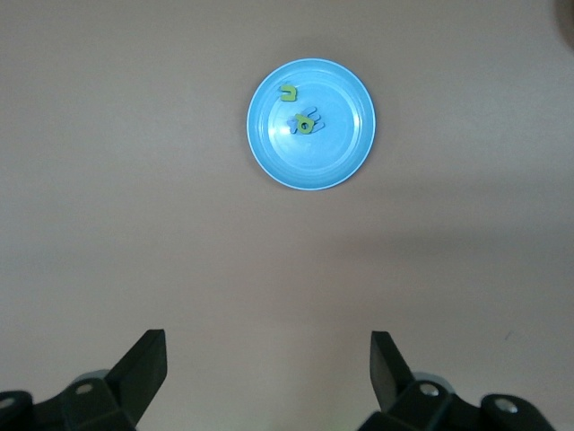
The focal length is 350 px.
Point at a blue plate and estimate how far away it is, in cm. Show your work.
Location: (311, 111)
Endpoints: (253, 153), (369, 95)
Size in pixels = sqrt((369 - 253)^2 + (153 - 95)^2) = 130 px
Real size: about 19.8 cm
Distance from the camera = focal length * real size / size in pixels = 350 * 19.8 / 130 = 53.3 cm
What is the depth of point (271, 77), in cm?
52.9
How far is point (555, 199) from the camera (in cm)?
56.3
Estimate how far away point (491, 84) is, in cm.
53.6
